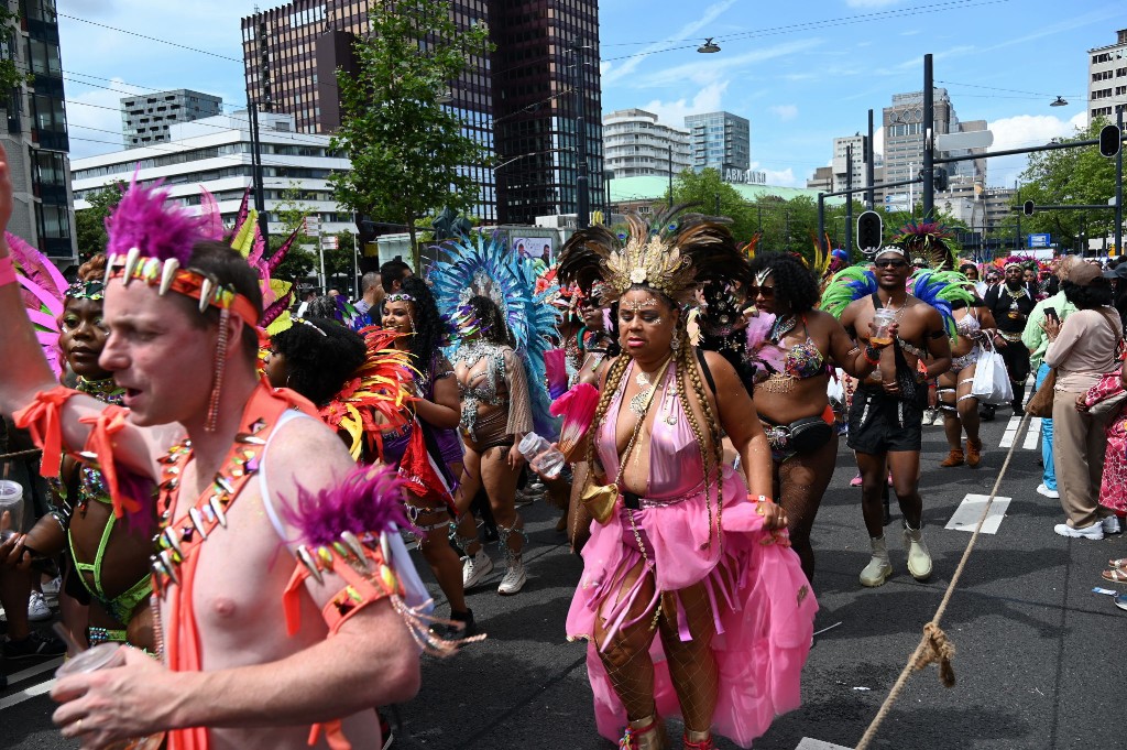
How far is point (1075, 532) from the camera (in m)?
6.574
